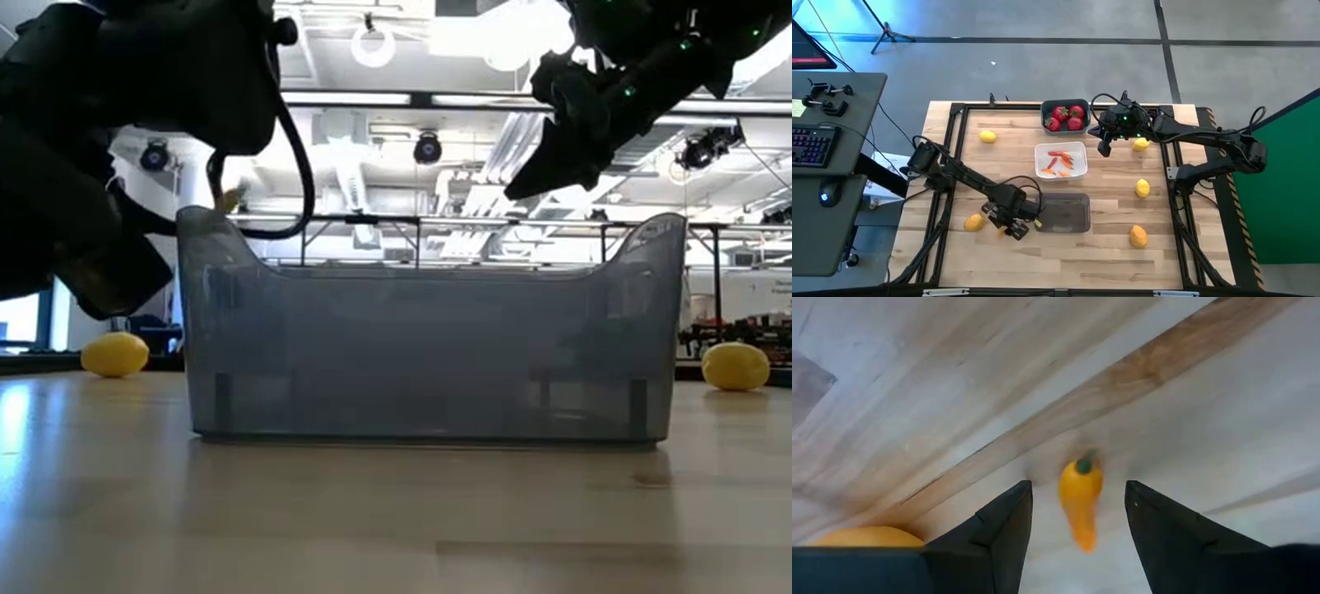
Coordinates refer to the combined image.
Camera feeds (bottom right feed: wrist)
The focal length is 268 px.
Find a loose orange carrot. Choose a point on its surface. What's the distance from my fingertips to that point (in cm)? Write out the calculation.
Where the fingertips would meet: at (1083, 494), depth: about 11.0 cm
Loose orange carrot: at (1080, 500), depth: about 11.2 cm
Forward = object depth - fingertip depth = 11.2 - 11.0 = 0.2 cm
Right of the fingertips: about -0.1 cm
Down from the fingertips: about 0.3 cm
Total distance = sqrt(forward^2 + right^2 + down^2) = sqrt(0.2^2 + (-0.1)^2 + 0.3^2) = 0.4 cm
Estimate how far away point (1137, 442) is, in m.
0.106
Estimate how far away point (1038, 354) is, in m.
0.078
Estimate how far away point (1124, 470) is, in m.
0.118
